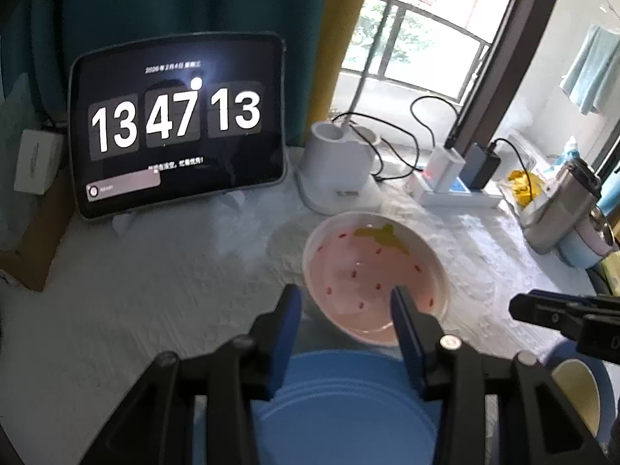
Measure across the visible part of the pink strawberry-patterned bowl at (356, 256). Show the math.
Physical span ≈ 10.9 cm
Edge pixels: (318, 307), (427, 244)
Span in pixels = √((427 − 318)² + (307 − 244)²) = 126 px
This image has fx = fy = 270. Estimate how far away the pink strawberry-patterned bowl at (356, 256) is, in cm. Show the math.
Depth = focal length × physical span / span in pixels = 270 × 10.9 / 126 = 23.4 cm
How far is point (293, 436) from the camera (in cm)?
13.4
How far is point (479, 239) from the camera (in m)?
0.347
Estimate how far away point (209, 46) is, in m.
0.199
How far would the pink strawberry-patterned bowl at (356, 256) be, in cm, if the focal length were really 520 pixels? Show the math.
Depth = focal length × physical span / span in pixels = 520 × 10.9 / 126 = 45.0 cm
